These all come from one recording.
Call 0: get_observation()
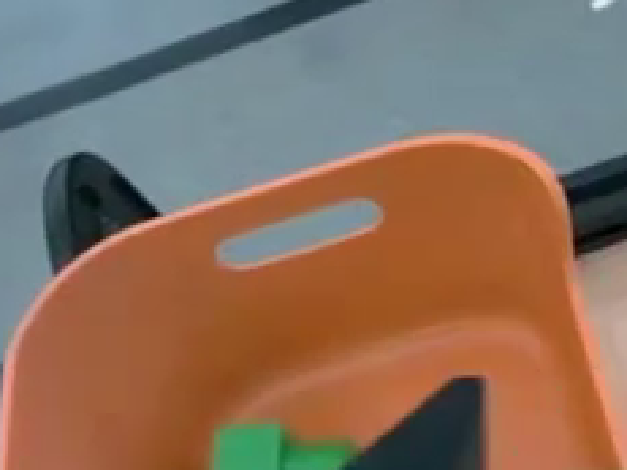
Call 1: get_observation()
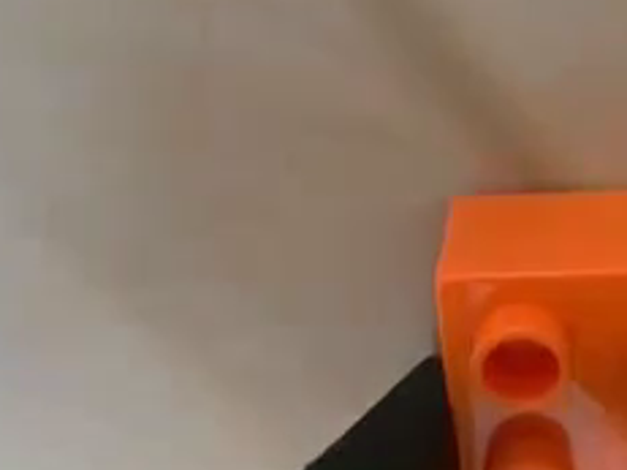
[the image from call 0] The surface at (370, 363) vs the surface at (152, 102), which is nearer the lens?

the surface at (370, 363)

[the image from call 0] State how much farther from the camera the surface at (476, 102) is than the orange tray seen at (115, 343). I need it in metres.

1.132 m

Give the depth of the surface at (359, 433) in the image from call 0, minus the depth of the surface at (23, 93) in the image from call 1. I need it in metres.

0.160 m

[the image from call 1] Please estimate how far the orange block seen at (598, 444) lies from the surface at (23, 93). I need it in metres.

0.074 m

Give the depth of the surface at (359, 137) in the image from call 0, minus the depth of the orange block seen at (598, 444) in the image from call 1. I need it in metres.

1.357 m

